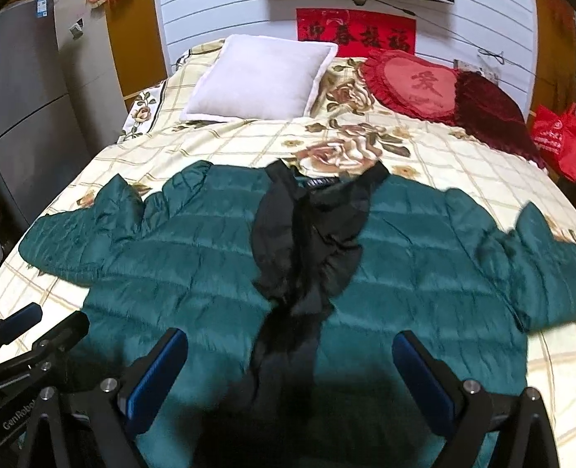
Please identify which of pixel <286, 224> and pixel <360, 120> is nearest the camera. Answer: That would be pixel <286, 224>.
Give the 3D distance separating pixel <363, 241> and pixel <286, 224>. (Unit: centimeters) Roughly is fine. Answer: Looks like 8 cm.
How far does pixel <348, 205> lie from the point of view of this shot in centimeters? Roughly is fine. Answer: It's roughly 29 cm from the lens.
Not the pixel distance, the real one: how far is pixel <360, 120> from pixel <284, 454> in centimeters? Roughly is fine. Answer: approx 82 cm
140 cm — is pixel <435, 73> closer than that to the camera? Write 1 for yes and 0 for no. Answer: 1
What is the range offset of pixel <421, 224> behind pixel <284, 454> in centimeters? Roughly is fine. Answer: About 15 cm further away.
How far away from the viewer does pixel <363, 241> sit in centimeters? Roughly is fine. Answer: Estimated at 25 cm.
I want to know how far pixel <435, 73> is from pixel <348, 205>. (Unit: centimeters) Roughly is fine. Answer: Straight line: 91 cm.
